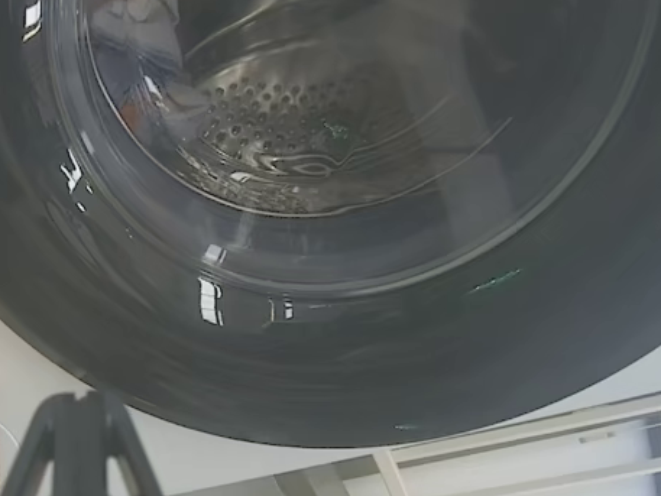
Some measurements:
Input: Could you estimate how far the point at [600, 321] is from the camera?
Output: 405 millimetres from the camera.
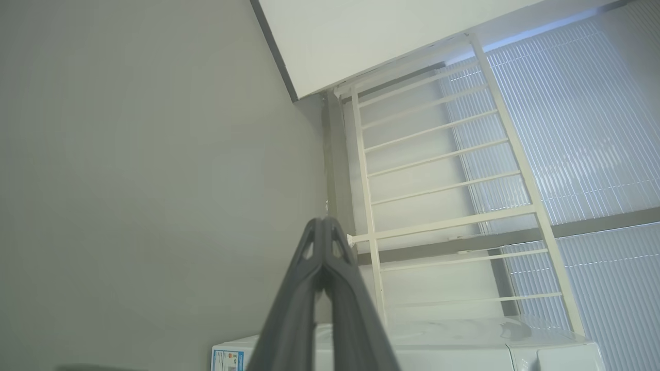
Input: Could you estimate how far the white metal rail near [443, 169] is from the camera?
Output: 1164 millimetres from the camera.
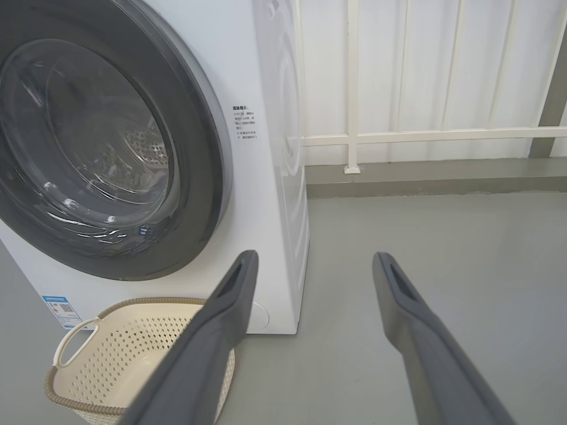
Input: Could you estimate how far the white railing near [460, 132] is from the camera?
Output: 1118 millimetres from the camera.
